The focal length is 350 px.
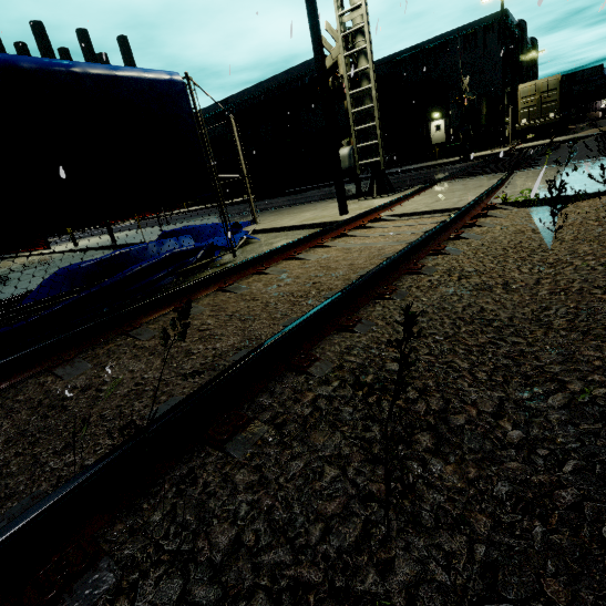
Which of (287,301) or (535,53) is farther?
(535,53)

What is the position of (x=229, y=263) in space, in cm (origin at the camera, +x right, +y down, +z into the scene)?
(-139, -76, 669)

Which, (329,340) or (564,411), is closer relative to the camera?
(564,411)

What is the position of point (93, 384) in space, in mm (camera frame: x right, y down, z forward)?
(-1512, 590, 2537)

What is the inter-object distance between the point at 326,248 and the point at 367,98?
6.87 metres

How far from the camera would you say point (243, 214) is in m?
16.4

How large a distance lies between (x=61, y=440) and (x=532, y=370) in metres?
2.60

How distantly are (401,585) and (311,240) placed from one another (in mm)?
5096

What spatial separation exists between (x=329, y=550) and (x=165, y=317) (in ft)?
9.88

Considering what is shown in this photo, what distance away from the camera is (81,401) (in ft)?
7.67

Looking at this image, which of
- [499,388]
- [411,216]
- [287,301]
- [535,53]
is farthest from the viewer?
[535,53]

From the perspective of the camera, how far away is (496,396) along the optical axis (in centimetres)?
177

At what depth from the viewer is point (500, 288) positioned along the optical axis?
2.95 meters

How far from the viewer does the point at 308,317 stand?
2.35 m

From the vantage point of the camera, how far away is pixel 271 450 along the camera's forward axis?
1.55 metres

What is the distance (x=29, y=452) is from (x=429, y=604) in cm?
205

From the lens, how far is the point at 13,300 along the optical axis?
248 inches

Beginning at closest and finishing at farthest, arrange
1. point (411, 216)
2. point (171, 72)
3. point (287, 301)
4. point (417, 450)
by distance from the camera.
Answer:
point (417, 450)
point (287, 301)
point (171, 72)
point (411, 216)

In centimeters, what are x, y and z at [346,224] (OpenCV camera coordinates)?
(81, -148, 666)

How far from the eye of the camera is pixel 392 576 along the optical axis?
1.09 meters

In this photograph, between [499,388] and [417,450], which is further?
[499,388]

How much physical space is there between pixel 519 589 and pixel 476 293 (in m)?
2.23

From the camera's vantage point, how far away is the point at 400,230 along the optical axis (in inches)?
235
